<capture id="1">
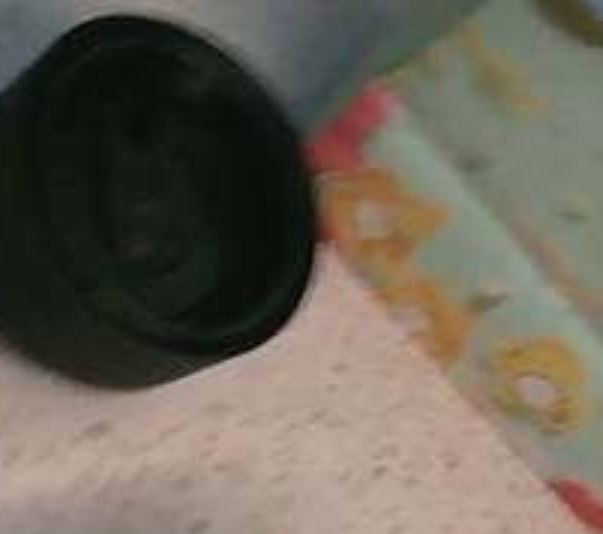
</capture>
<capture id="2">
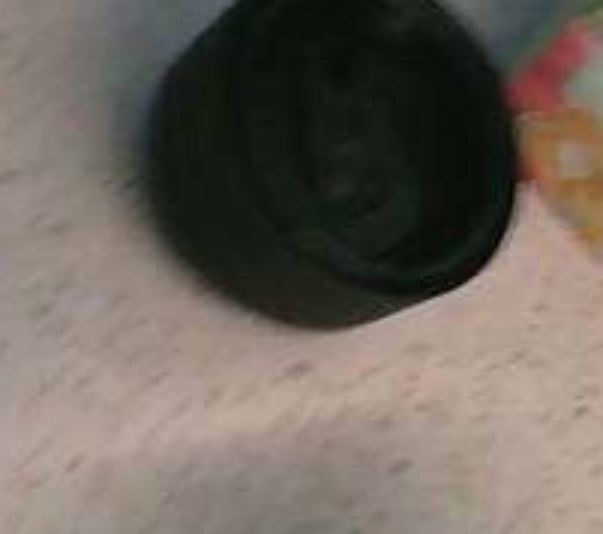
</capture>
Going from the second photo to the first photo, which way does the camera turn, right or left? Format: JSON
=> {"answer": "right"}
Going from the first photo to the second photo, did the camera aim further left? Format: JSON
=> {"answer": "yes"}
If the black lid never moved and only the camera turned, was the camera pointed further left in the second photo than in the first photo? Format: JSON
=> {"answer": "yes"}
